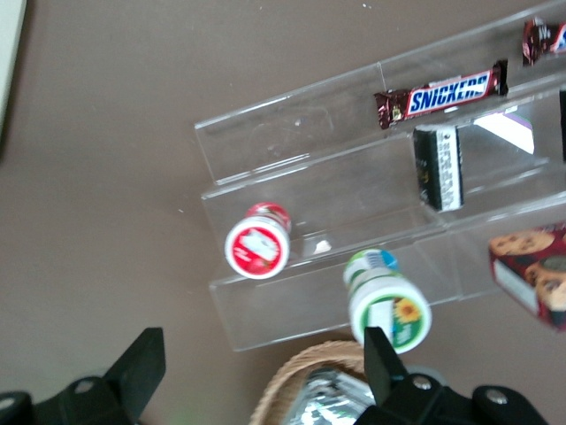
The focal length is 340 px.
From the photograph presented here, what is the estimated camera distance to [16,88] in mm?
448

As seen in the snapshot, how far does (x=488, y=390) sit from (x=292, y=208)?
359mm

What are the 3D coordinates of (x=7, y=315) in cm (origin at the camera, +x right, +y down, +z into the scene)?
(-44.4, 16.3, 53.6)

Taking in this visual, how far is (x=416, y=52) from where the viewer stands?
40.8 centimetres

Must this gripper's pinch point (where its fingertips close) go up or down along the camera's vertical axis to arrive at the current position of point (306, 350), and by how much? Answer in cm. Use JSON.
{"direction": "down", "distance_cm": 14.6}

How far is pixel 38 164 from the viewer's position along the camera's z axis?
47.2 centimetres

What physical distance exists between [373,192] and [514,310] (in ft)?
0.903

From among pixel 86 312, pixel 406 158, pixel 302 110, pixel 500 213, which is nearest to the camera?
pixel 500 213

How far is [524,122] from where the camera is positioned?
0.403 metres

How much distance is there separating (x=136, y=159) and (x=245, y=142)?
152mm

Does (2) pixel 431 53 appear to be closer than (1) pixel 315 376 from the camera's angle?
Yes

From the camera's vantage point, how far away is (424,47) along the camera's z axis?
406 mm

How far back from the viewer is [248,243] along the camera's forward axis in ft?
0.973

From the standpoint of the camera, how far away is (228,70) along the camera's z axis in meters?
0.426

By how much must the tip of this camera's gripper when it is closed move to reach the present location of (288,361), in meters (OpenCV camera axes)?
(0.012, 0.165, 0.343)

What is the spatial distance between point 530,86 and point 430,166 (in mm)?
217

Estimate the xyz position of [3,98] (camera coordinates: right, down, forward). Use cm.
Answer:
(-37.5, -15.1, 44.8)

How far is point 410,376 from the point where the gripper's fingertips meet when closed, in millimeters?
72

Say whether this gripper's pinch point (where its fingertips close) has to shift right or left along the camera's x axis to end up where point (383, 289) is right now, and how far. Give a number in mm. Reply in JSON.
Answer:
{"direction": "right", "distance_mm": 77}

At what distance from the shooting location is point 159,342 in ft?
0.442

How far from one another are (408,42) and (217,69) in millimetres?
235

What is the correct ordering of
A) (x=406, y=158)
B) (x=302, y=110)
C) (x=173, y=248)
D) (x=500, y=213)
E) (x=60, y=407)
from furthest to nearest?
(x=173, y=248)
(x=302, y=110)
(x=406, y=158)
(x=500, y=213)
(x=60, y=407)

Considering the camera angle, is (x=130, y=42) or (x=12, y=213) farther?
(x=12, y=213)

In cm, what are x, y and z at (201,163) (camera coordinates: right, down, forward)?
(-11.5, -6.7, 45.8)

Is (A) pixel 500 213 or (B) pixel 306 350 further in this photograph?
(B) pixel 306 350

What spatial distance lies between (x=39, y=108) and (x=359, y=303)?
48.3 centimetres

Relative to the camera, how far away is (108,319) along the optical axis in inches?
20.71
